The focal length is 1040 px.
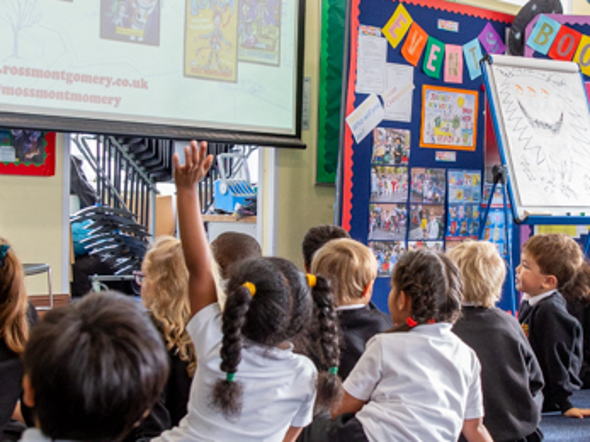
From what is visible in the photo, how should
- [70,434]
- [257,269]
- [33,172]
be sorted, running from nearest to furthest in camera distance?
1. [70,434]
2. [257,269]
3. [33,172]

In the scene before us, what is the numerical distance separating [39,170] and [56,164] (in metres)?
0.09

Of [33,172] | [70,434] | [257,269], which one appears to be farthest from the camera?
[33,172]

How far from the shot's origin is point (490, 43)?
6.15m

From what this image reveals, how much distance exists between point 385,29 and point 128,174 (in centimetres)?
201

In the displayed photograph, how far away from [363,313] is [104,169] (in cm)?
383

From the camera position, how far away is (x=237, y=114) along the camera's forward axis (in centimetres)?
550

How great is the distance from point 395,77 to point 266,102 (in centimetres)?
74

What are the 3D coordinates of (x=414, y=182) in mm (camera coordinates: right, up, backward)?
(671, 214, -5802)

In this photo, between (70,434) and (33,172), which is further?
(33,172)

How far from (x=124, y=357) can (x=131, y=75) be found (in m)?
3.79

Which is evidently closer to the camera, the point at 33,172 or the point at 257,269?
the point at 257,269

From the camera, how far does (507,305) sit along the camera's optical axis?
607cm

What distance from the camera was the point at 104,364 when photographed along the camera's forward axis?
4.72ft

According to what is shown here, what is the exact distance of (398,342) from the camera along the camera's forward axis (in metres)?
2.63

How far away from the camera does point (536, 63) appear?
5.99m

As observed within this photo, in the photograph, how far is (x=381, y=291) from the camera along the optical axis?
5.86 meters

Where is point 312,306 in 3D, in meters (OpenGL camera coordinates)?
(0.04, -0.19, -2.35)

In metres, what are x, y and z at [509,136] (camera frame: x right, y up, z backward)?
(1.20, 0.47, -5.73)

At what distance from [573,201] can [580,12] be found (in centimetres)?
333

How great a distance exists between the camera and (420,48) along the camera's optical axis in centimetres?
585

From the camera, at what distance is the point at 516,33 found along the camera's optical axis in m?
6.14
